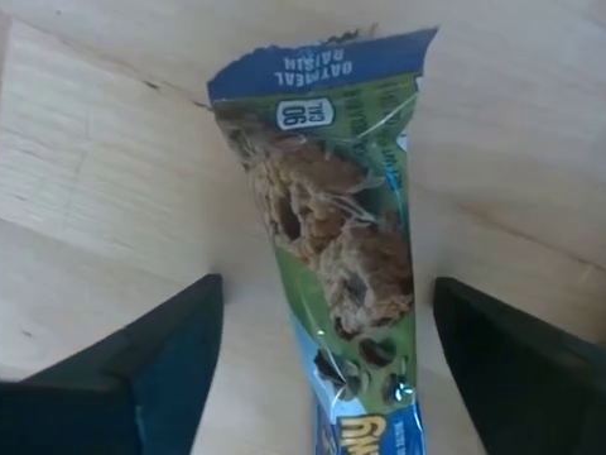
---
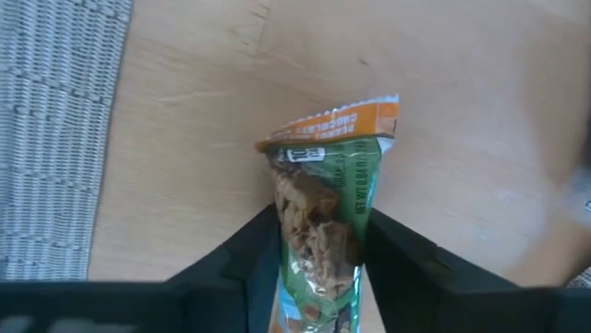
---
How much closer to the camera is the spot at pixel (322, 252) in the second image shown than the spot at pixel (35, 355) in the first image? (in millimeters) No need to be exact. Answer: 25 millimetres
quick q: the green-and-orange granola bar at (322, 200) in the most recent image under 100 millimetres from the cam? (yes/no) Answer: yes
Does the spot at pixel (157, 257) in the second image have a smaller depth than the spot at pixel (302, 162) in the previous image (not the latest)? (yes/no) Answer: no
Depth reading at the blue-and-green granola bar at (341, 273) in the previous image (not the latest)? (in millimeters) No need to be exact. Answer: ~82 millimetres
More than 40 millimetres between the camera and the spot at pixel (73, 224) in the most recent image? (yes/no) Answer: yes
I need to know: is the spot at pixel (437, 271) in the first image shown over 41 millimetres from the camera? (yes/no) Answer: yes
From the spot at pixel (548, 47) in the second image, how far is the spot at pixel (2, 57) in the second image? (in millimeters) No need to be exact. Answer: ~147 millimetres
